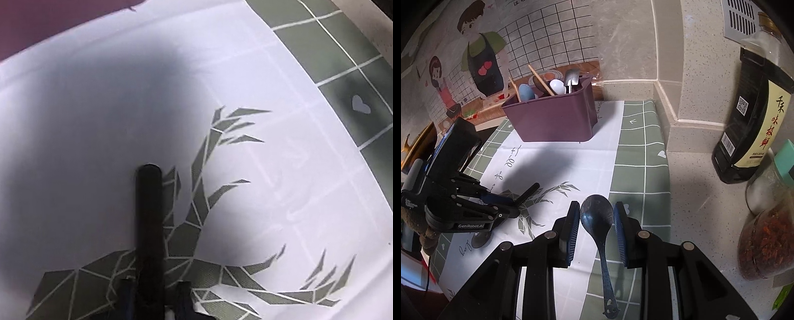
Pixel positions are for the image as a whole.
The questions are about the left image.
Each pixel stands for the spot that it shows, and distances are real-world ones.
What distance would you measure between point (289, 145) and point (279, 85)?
0.039m

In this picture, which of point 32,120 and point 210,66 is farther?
point 210,66

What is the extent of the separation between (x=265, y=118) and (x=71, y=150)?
103mm

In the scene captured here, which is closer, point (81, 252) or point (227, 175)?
point (81, 252)

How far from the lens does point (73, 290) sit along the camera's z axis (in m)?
0.114

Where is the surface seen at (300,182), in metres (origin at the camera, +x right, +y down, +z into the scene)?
(0.055, 0.010, 0.153)

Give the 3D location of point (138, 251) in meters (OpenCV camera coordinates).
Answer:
(-0.025, 0.039, 0.124)

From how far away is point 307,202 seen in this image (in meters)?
0.149

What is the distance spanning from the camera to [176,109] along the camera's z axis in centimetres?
15.5

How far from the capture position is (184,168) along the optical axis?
0.144 meters

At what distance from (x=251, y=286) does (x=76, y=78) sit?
139 mm

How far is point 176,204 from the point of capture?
137 mm

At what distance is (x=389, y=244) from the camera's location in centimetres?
14.9

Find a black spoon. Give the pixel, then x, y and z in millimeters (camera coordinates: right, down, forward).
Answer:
(149, 250), at (-20, 39, 124)

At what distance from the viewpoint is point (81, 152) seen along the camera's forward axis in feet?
0.451

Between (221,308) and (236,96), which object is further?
(236,96)

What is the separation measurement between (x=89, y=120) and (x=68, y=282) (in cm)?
7.9

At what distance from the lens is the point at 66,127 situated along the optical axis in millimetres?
141
